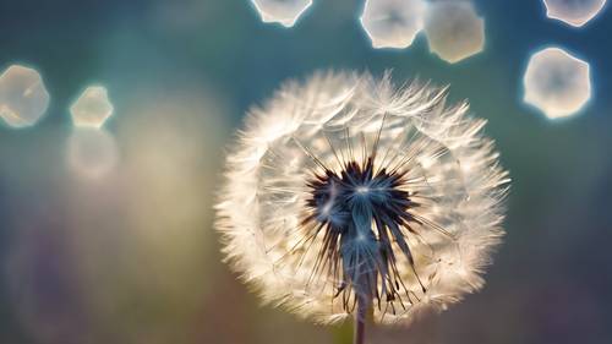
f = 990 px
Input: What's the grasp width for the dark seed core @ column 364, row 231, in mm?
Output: 17
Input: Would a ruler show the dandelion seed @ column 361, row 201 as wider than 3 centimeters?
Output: Yes.
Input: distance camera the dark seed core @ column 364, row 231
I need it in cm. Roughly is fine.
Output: 15
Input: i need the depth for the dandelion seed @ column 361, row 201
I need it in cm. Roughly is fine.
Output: 15
